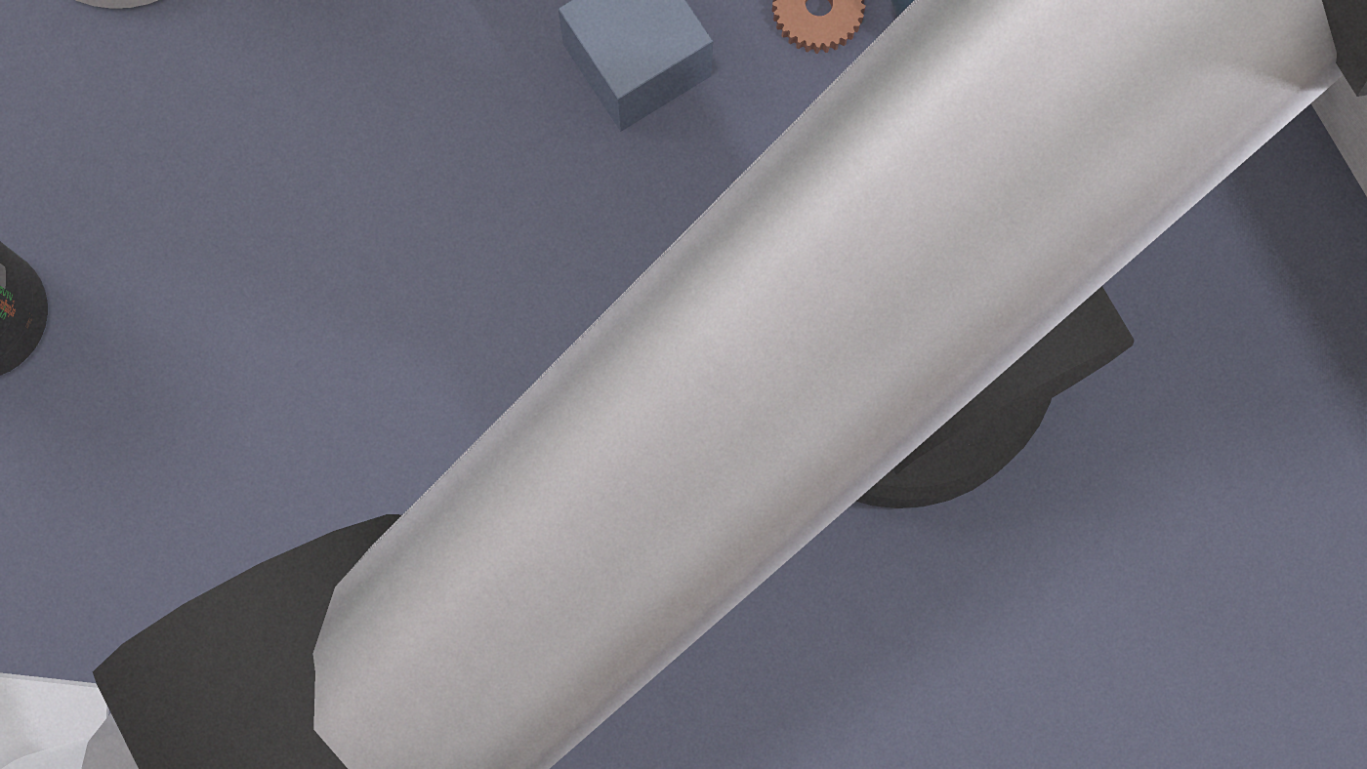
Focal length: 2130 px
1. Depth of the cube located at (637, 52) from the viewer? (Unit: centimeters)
80.2
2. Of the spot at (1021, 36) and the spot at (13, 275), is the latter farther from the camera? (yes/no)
Yes.
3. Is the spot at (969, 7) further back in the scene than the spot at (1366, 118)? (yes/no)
No.
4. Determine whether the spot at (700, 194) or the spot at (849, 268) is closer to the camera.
spot at (849, 268)
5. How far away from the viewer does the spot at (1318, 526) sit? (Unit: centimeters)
81.5
